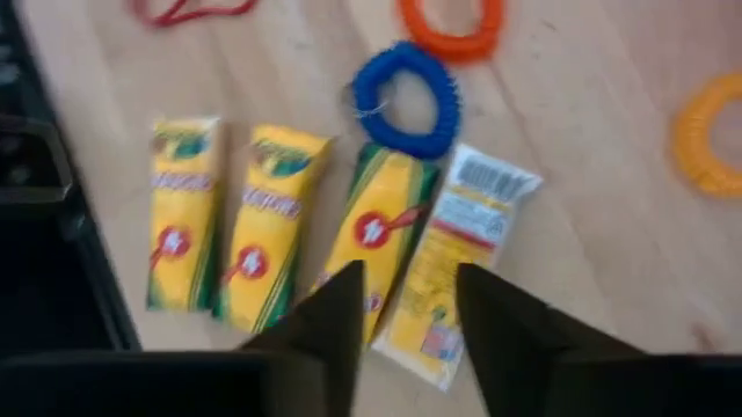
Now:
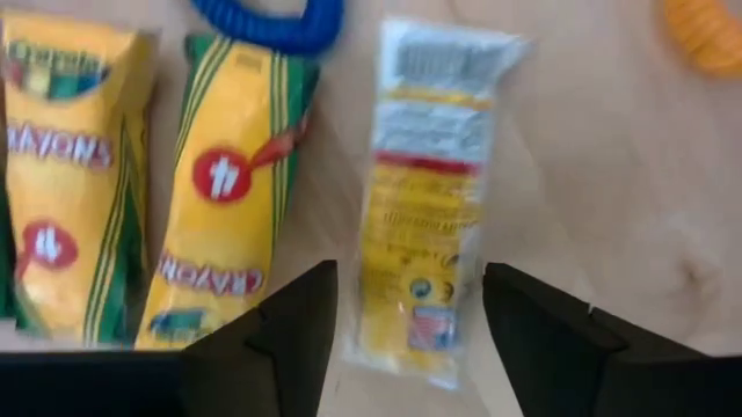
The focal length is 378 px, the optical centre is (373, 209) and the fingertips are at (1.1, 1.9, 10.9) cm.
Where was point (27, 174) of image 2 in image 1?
[249, 218]
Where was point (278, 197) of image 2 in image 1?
[403, 248]
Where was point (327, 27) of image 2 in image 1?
[444, 143]
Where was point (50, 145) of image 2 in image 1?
[268, 202]
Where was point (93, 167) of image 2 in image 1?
[288, 217]
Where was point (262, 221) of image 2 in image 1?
[390, 263]
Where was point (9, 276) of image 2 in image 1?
[214, 281]
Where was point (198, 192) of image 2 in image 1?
[355, 239]
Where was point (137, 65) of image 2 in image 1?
[323, 157]
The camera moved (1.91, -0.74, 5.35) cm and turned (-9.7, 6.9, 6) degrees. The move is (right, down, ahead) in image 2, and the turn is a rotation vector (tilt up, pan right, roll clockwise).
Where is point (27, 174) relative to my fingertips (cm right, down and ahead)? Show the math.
Match in image 1: (249, 218)
Lens distortion: small
Corrected for the turn = (249, 218) rotated by (9.7, -6.9, -6) degrees = (193, 169)
Parallax in x = 193 - 27 = 166 px
Pixels from centre = 193 - 373 = -180 px
Depth = (focal length × move right - pixels from centre × move ahead) / parallax = (378 × 1.91 - (-180) × 5.35) / 166 = (721.98 - (-963)) / 166 = 1684.98 / 166 = 10.2 cm
Right of the camera ≈ -9.5 cm
Down from the camera ≈ -0.9 cm
Offset = (right, down, depth) - fingertips = (-9.5, -0.9, 10.2) - (1.1, 1.9, 10.9) = (-10.6, -2.8, -0.7) cm
Would the fingertips close on that exact spot? no
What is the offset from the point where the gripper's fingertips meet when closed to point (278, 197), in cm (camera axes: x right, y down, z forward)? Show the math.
Match in image 1: (403, 248)
Lens distortion: small
Corrected for the turn = (403, 248) rotated by (9.7, -6.9, -6) degrees = (358, 183)
Parallax in x = 358 - 278 = 80 px
Pixels from centre = 358 - 373 = -15 px
Depth = (focal length × move right - pixels from centre × move ahead) / parallax = (378 × 1.91 - (-15) × 5.35) / 80 = (721.98 - (-80.25)) / 80 = 802.23 / 80 = 10.0 cm
Right of the camera = (x - centre x) × depth / focal length = (278 - 373) × 10.0 / 378 = -2.5 cm
Down from the camera = (y - centre y) × depth / focal length = (197 - 209) × 10.0 / 378 = -0.3 cm
Offset = (right, down, depth) - fingertips = (-2.5, -0.3, 10.0) - (1.1, 1.9, 10.9) = (-3.6, -2.2, -0.9) cm
Would the fingertips close on that exact spot? no
